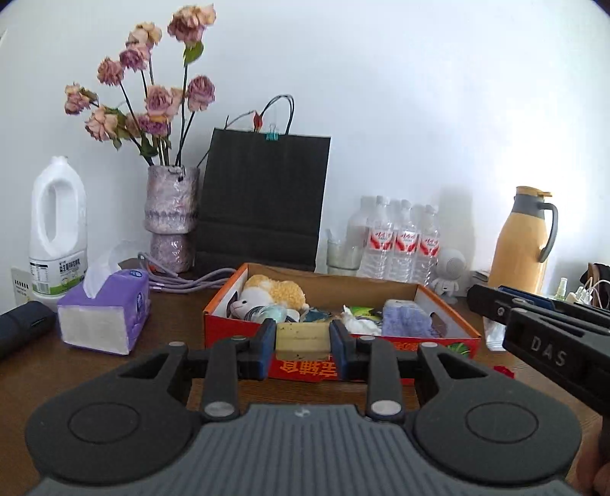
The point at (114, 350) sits 0.269 meters from the camera.
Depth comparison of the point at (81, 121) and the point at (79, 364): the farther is the point at (81, 121).
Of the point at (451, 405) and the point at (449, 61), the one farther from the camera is the point at (449, 61).
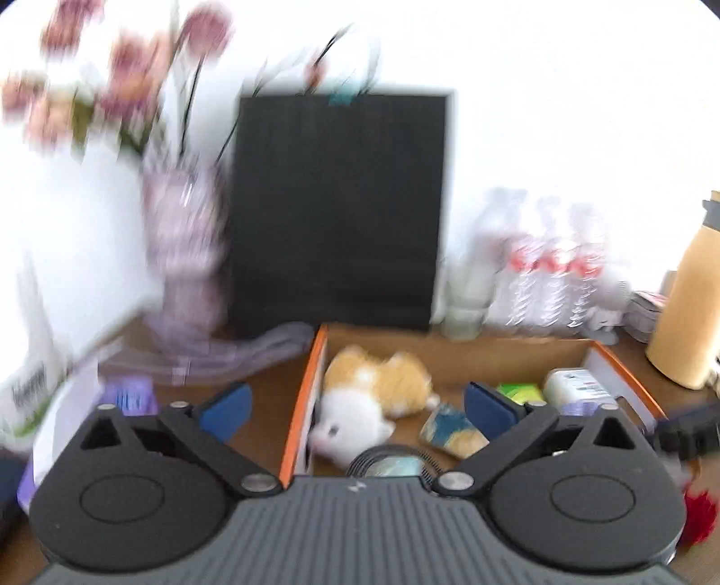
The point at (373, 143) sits 0.337 meters from the camera.
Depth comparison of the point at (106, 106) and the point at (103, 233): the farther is the point at (103, 233).
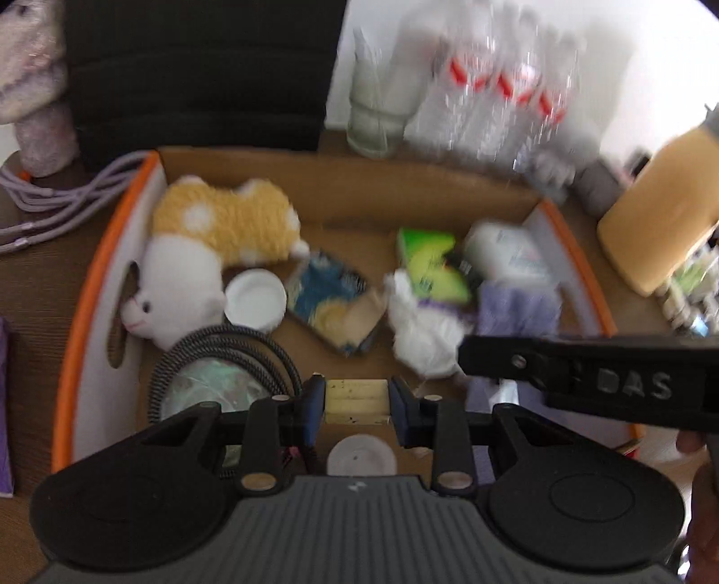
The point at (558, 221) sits 0.250 meters from the camera.
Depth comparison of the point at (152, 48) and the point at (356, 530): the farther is the point at (152, 48).
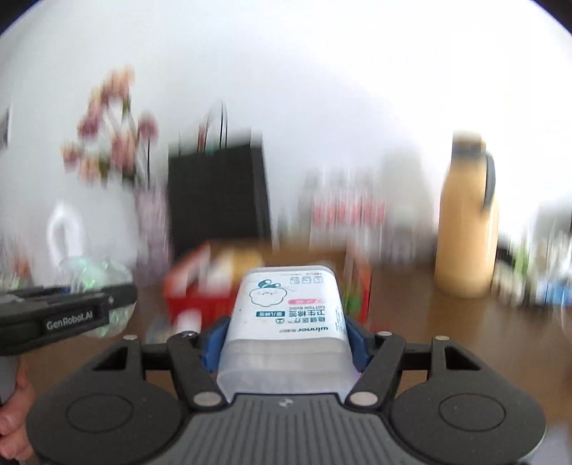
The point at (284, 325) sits 0.108 meters from the camera.
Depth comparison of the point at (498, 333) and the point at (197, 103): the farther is the point at (197, 103).
